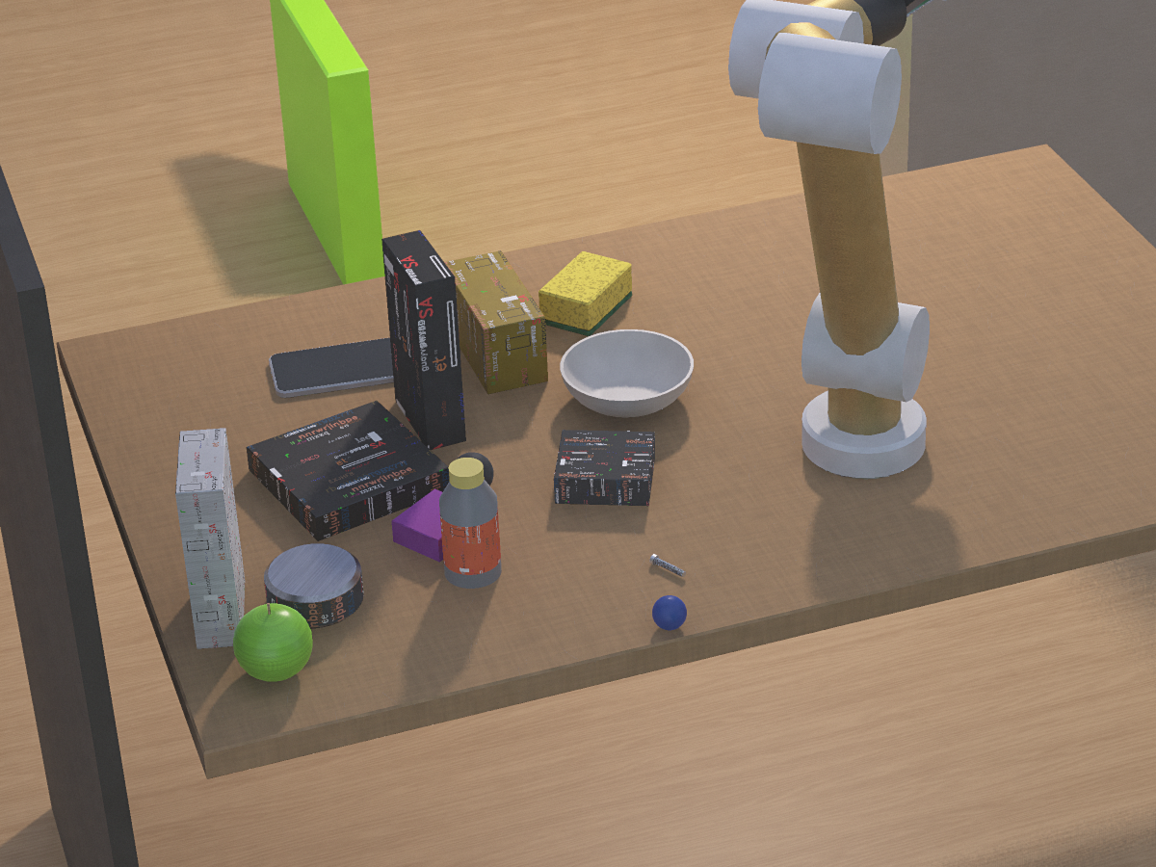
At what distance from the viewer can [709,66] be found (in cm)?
467.1

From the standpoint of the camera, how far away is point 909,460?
8.558ft

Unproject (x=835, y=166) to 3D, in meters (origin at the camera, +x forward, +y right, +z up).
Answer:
(2.343, 0.214, 0.222)

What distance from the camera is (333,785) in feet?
10.486

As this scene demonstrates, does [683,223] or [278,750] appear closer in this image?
[278,750]

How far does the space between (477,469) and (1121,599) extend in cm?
125.2

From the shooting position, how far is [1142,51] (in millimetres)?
3635

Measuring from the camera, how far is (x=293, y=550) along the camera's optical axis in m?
2.484

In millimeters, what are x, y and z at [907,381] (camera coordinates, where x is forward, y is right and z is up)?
(2563, 300, 47)

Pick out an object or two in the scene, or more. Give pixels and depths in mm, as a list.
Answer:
- bolt [667,565]: 2494 mm
- box [499,324]: 2713 mm

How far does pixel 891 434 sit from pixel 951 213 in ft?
1.594

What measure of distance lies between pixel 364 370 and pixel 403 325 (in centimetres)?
14.7

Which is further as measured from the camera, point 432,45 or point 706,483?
point 432,45

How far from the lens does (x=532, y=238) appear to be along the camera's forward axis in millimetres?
4217

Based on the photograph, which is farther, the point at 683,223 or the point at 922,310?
the point at 683,223

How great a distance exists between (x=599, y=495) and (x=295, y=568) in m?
0.298

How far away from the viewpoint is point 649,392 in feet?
8.968

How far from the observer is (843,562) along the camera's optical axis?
2500 mm
